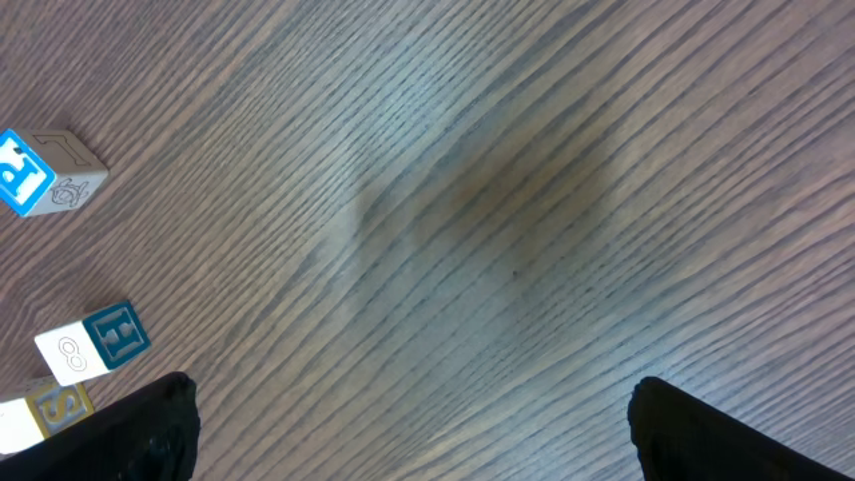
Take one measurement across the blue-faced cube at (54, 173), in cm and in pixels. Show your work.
True size ≈ 4.1 cm
Edge pixels: (54, 130), (54, 211)
Size in the image = 211 − 130 = 81 px
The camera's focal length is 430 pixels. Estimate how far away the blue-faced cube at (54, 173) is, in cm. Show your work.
Depth = focal length × true size / size in the image = 430 × 4.1 / 81 = 21.8 cm
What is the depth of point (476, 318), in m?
0.222
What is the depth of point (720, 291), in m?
0.204
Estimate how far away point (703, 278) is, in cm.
20.4
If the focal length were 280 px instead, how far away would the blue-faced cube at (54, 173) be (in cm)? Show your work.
Depth = focal length × true size / size in the image = 280 × 4.1 / 81 = 14.2 cm
